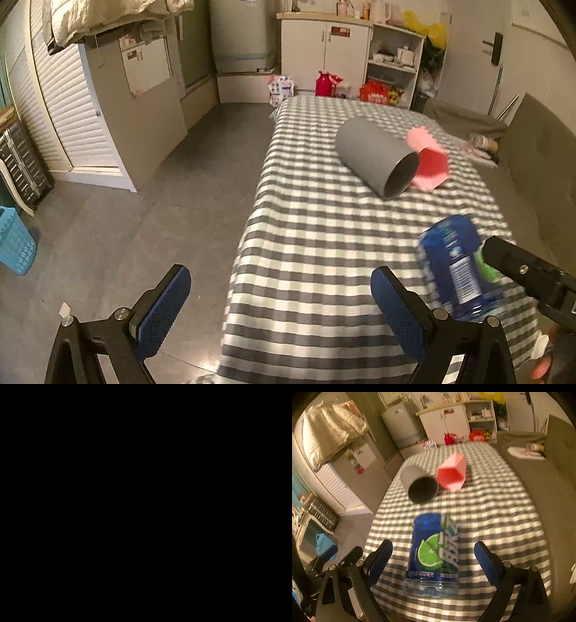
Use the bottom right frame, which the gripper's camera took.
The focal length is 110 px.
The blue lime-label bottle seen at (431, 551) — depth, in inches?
~4.5 in
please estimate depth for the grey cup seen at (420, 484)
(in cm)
~27.7 cm
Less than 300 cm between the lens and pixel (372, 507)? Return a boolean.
true
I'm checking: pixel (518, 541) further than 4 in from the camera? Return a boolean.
true
